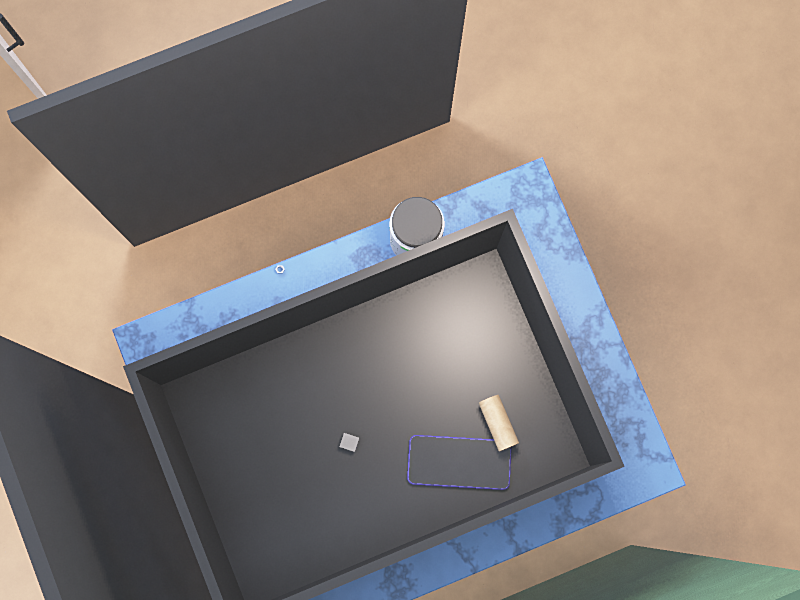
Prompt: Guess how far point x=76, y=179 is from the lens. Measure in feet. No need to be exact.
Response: approximately 8 ft

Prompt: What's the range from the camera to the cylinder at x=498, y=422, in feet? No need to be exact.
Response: approximately 7 ft

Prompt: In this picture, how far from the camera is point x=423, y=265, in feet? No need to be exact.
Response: approximately 7 ft

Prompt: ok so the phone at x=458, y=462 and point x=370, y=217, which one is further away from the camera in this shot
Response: point x=370, y=217

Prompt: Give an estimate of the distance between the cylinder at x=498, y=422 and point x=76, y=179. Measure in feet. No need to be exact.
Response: approximately 3 ft

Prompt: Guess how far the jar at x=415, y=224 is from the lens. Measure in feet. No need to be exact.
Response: approximately 7 ft

